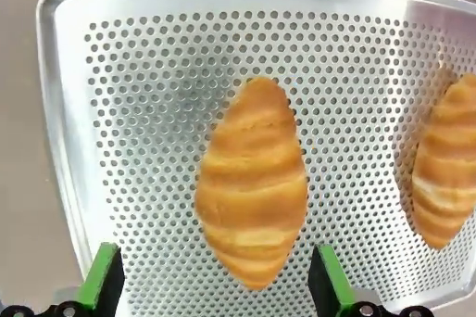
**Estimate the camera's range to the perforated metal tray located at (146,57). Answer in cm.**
19.7 cm

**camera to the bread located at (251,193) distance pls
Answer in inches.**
7.2 in

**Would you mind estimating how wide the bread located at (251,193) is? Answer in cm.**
6.4 cm

